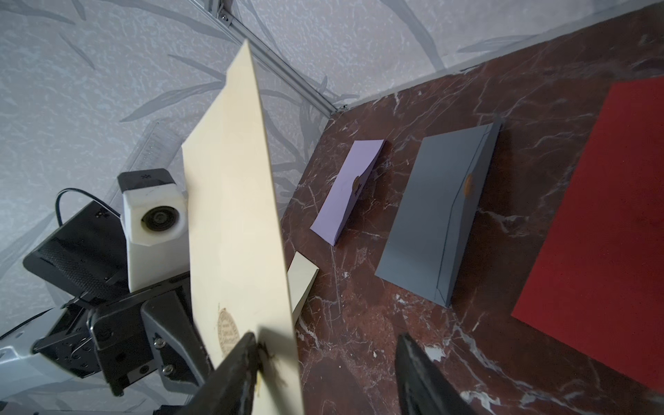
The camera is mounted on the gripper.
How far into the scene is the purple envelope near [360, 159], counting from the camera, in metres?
About 0.498 m from the camera.
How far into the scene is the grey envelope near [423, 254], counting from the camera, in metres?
About 0.297 m from the camera.
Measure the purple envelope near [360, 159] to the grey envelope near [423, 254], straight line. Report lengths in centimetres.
Straight line: 25.7 cm.
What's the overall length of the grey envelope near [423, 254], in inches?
8.6 in.
